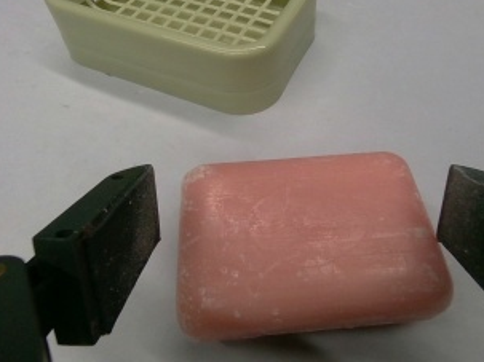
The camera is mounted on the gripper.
Input: How broad is the pink soap bar? (in inches) Reply in plain English.
Output: From the image, the width of the pink soap bar is estimated at 1.8 in.
Input: In this picture, how far from the camera is the soap dish at (171, 51)? (in inches) Reply in plain English.
Output: From the viewpoint of this photo, the soap dish at (171, 51) is 5.8 in away.
Input: Sanity check: how long is the pink soap bar really? (in inches) Reply in plain English.
Output: The longest measurement of the pink soap bar is around 2.6 in.
